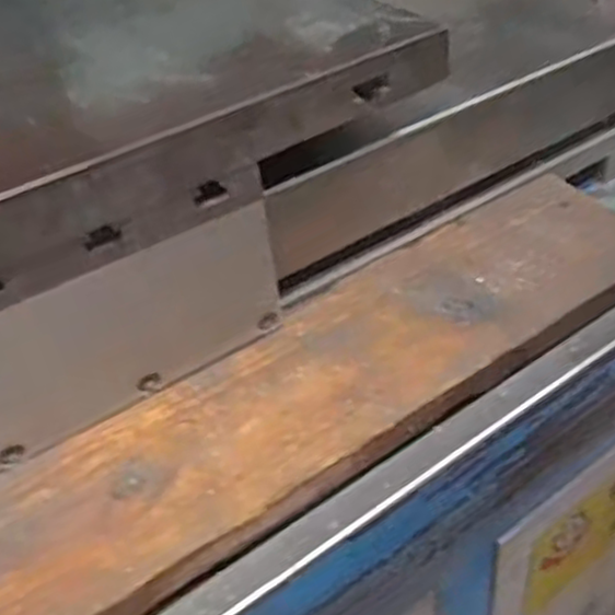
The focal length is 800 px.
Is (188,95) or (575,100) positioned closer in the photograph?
(188,95)

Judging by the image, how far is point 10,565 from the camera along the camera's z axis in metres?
0.404

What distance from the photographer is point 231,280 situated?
47.4 centimetres

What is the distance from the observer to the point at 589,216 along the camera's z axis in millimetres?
572

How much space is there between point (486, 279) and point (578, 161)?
18.5 cm

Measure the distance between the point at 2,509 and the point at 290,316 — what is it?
19.4 cm

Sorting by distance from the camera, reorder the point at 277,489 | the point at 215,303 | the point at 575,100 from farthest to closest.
the point at 575,100
the point at 215,303
the point at 277,489

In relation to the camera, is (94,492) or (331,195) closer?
(94,492)

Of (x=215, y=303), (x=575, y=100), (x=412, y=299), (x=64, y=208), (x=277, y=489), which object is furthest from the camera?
(x=575, y=100)

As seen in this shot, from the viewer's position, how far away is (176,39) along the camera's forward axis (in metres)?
0.467

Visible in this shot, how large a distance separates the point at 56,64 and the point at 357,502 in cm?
29.1

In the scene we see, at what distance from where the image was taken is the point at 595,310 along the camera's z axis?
498 mm

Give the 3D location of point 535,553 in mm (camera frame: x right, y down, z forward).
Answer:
(162, 174, 560)

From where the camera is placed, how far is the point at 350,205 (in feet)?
1.729

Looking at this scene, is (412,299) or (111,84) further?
(412,299)

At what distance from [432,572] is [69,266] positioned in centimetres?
26.8

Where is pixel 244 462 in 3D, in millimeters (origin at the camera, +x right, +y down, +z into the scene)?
(-33, 83, 435)

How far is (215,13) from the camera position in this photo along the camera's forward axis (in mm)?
501

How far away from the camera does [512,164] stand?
2.005 feet

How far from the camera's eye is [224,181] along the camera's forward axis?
0.427 meters

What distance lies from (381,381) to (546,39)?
34.4 cm

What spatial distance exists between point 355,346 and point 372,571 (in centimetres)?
13.6

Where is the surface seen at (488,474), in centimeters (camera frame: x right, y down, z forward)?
(10.5, 9.6, 45.7)
